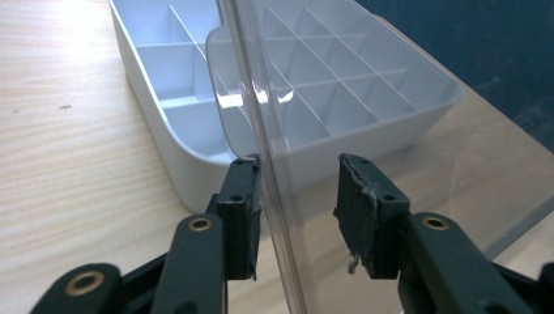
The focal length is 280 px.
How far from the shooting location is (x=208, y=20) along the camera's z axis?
318 mm

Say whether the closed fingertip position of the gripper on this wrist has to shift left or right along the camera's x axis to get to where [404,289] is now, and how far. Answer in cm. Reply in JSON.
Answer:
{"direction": "right", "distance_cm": 2.1}

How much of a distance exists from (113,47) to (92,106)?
9.7cm

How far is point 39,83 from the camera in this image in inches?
10.04

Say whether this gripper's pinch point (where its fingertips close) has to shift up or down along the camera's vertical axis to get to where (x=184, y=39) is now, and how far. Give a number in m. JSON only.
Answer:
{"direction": "up", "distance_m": 0.123}

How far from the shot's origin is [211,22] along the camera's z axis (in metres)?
0.320

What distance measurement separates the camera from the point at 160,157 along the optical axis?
24.2cm

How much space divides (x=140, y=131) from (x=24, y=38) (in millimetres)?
166

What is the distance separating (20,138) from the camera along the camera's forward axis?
21.7 centimetres

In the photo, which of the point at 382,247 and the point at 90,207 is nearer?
the point at 382,247

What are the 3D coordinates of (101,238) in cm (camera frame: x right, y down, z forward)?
(-11.8, 5.5, 19.0)

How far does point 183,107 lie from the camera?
22.2cm

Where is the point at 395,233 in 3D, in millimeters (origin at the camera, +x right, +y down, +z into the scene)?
(31, 20, 74)

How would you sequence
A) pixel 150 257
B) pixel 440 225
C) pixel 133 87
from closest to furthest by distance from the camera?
pixel 440 225, pixel 150 257, pixel 133 87

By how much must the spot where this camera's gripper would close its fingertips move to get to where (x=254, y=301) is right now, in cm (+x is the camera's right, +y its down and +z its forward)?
(-2.5, 9.1, 8.0)

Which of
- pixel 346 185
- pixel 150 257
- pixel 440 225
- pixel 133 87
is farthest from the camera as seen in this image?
pixel 133 87

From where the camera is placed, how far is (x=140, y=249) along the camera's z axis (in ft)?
0.633

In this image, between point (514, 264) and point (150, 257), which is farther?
point (514, 264)

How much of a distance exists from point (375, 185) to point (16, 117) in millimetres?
283

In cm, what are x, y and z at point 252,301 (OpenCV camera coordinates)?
(-1.7, 9.8, 19.3)

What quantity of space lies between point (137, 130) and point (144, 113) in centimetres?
1.7

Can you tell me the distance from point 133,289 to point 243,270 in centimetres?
2.6

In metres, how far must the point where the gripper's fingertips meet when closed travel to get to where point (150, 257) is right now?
0.137

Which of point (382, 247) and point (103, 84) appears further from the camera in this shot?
point (103, 84)

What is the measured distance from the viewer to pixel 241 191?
78mm

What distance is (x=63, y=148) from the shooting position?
22.2 centimetres
